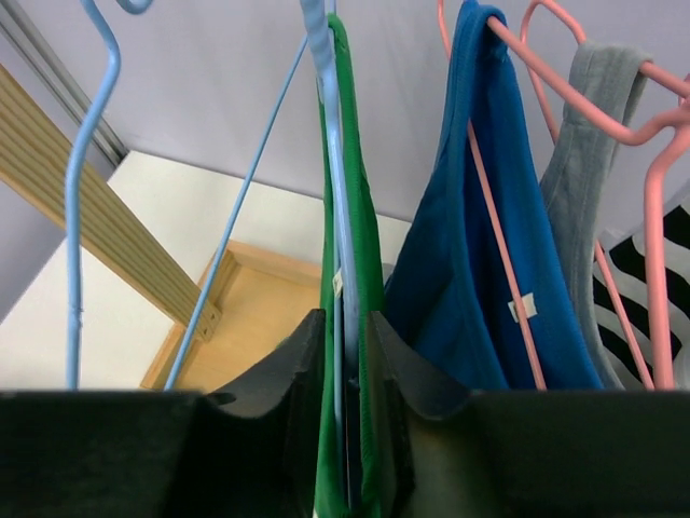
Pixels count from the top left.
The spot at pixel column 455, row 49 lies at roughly 226 millimeters from the camera.
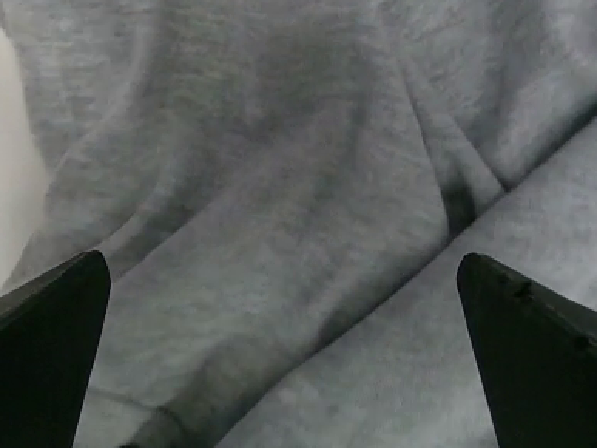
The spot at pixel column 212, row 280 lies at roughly 172 millimeters from the camera.
